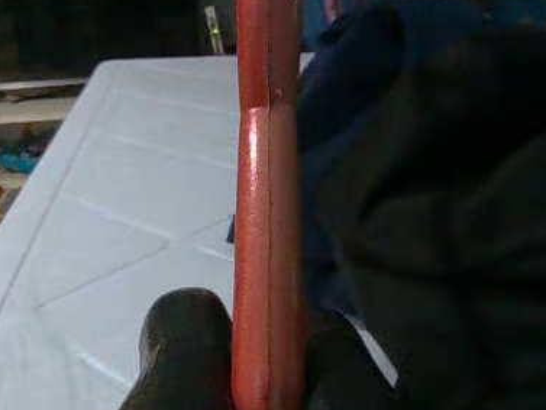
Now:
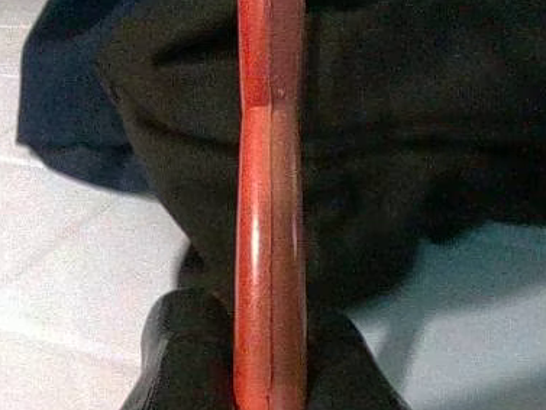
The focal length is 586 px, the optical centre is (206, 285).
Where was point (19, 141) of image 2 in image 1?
[229, 238]
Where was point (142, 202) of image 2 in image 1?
hidden
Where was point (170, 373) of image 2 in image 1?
on the gripper
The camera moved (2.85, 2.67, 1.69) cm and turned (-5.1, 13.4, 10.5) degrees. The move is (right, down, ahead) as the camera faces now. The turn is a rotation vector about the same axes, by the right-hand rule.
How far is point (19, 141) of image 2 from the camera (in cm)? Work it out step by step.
In image 1: (229, 238)
Lens distortion: small
With the camera's turn undone = (229, 238) rotated by (5.1, -13.4, -10.5) degrees = (76, 193)
Shift in x = 76 - 19 = 57 px
Pixels from centre = 76 - 206 = -130 px
Depth = (focal length × move right - pixels from centre × move ahead) / shift = (586 × 2.85 - (-130) × 1.69) / 57 = (1670.1 - (-219.7)) / 57 = 1889.8 / 57 = 33.2 cm
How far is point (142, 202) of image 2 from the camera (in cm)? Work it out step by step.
In image 1: hidden, so can't triangulate
Depth by eye ≈ 28.4 cm
